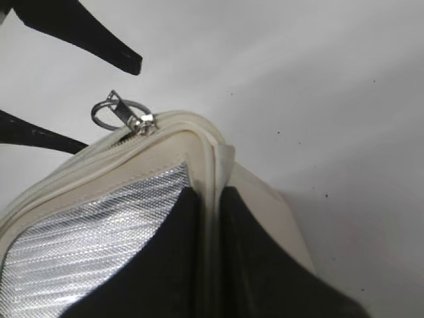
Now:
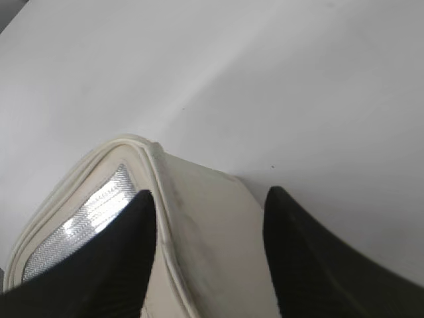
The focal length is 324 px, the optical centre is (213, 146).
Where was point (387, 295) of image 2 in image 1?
on the gripper
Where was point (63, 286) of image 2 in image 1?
on the gripper
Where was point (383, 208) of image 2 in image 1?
out of view
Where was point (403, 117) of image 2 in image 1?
out of view
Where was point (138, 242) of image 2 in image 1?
on the gripper
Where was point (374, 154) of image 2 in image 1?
out of view
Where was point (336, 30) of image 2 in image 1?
out of view
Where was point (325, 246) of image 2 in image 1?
on the gripper
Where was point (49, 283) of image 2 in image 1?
on the gripper
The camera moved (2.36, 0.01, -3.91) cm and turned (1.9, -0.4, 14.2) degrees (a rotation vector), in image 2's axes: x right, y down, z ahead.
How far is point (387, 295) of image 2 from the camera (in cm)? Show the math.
Same point in image 1: it moves with the camera, so can't triangulate
Depth by eye ≈ 6.0 cm
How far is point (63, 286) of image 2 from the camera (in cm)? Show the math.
Same point in image 1: it moves with the camera, so can't triangulate
Depth by eye ≈ 6.5 cm
